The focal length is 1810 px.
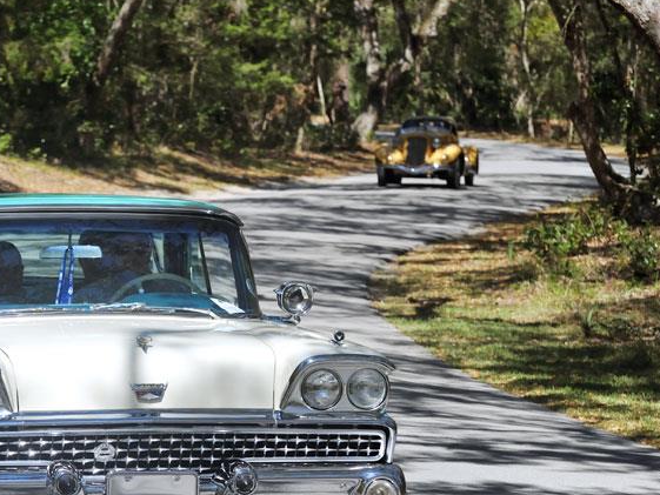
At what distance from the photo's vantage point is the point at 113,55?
47.7 meters

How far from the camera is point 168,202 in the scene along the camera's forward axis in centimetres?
814

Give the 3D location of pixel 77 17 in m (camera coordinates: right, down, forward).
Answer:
(-6.62, -6.04, 47.27)

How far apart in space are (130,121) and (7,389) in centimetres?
4324

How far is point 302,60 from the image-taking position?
6963 cm

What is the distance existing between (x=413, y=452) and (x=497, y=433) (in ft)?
4.68

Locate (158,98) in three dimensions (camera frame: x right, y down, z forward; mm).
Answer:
(-4926, -4288, 51817)

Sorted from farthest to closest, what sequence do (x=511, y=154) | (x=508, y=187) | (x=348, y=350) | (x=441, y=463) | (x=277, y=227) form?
(x=511, y=154), (x=508, y=187), (x=277, y=227), (x=441, y=463), (x=348, y=350)

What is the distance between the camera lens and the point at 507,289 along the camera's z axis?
82.7ft

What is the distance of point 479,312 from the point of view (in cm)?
2282

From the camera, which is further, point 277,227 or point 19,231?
point 277,227

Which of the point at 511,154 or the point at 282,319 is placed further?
the point at 511,154

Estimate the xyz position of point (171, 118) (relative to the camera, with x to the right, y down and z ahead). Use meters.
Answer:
(-4.67, -3.81, 53.10)

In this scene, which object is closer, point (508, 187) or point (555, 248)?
point (555, 248)

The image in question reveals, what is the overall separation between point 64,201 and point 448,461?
14.6ft

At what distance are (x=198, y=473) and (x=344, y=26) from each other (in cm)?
6357

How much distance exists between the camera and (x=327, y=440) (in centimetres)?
708

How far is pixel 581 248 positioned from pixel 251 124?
109 ft

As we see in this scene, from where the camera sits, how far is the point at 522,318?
22107mm

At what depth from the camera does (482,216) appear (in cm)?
3941

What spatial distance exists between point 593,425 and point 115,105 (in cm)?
3624

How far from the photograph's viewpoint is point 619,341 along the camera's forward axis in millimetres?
19749

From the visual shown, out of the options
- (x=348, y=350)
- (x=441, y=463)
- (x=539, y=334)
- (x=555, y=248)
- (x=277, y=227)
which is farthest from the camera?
(x=277, y=227)
